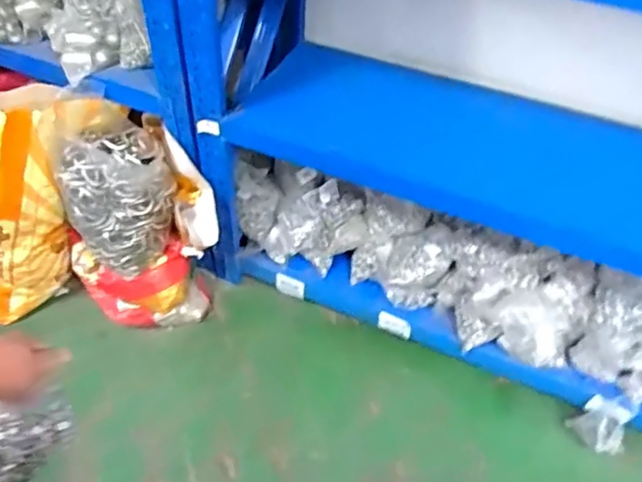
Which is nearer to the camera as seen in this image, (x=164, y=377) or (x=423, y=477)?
(x=423, y=477)

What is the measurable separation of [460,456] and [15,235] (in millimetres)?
1130

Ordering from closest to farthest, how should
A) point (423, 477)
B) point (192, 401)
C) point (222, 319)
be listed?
1. point (423, 477)
2. point (192, 401)
3. point (222, 319)

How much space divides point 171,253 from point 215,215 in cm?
15.6

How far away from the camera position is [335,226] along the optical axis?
1538mm

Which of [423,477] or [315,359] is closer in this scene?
[423,477]

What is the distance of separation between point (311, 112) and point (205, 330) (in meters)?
0.63

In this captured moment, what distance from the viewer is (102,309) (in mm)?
1494

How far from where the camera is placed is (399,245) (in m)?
1.45

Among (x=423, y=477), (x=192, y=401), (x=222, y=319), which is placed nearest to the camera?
(x=423, y=477)

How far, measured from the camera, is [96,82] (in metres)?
1.33

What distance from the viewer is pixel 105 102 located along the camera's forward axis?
137.3 cm

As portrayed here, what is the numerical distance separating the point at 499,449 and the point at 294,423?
467mm

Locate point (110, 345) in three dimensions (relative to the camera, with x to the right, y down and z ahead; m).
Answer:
(-0.529, 0.262, 1.477)

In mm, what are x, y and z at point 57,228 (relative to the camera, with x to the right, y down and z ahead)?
(-648, -31, 1444)

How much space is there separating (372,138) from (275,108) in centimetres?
22.6

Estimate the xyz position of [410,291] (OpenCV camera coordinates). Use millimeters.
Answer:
(222, 125, 1454)

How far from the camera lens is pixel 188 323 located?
1.54 m

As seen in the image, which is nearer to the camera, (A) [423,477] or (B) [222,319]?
(A) [423,477]

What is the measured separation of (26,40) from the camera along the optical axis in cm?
140.6

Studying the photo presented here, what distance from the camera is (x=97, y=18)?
1.32m

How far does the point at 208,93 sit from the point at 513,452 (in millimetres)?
1030

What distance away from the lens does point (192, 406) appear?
55.33 inches
